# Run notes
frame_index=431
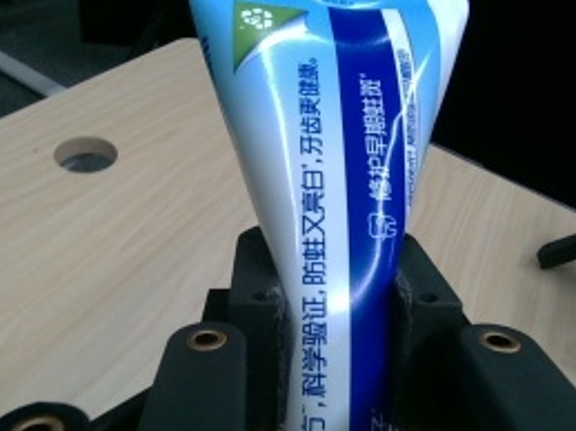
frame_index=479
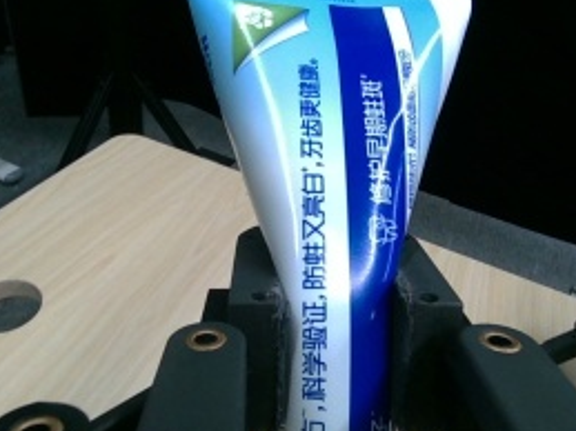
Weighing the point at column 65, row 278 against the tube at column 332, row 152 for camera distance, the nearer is the tube at column 332, row 152.
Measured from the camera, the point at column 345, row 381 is 81 millimeters away.
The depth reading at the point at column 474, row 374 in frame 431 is 65 millimeters.
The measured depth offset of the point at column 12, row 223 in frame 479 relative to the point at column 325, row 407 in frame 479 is 324 millimeters.
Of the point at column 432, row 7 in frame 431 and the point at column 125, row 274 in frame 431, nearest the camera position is the point at column 432, row 7 in frame 431.
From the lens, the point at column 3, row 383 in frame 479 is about 294 millimeters away.
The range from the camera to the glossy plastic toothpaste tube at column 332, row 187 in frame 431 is 81 millimeters.
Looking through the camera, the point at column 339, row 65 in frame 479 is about 82 millimeters away.
